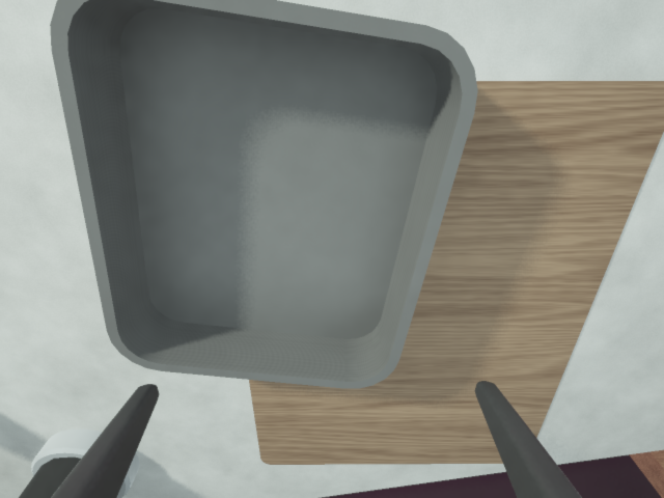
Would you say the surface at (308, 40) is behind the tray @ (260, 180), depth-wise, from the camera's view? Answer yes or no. No.
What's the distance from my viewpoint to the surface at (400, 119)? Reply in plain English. Measured from the camera, the surface at (400, 119) is 21 centimeters away.
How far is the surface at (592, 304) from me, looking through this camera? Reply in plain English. The surface at (592, 304) sits 27 centimeters from the camera.
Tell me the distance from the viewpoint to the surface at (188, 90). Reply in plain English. In camera coordinates, the surface at (188, 90) has a depth of 20 centimeters.
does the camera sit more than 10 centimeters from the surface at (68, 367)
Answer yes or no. Yes.
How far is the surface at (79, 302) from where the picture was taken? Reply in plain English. Along the camera's viewing axis, the surface at (79, 302) is 27 centimeters out.
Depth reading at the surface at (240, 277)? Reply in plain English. In camera coordinates, the surface at (240, 277) has a depth of 25 centimeters.
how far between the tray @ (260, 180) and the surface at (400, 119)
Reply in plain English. Measured in 3D, the distance from the tray @ (260, 180) to the surface at (400, 119) is 9 centimeters.
